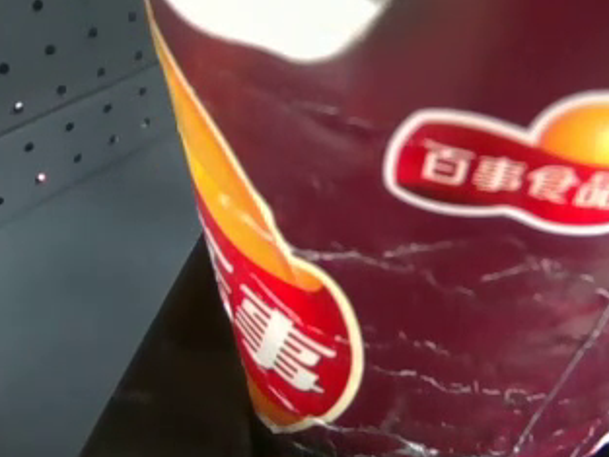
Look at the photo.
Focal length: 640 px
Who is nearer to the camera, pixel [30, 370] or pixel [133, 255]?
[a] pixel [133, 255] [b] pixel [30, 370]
[b]
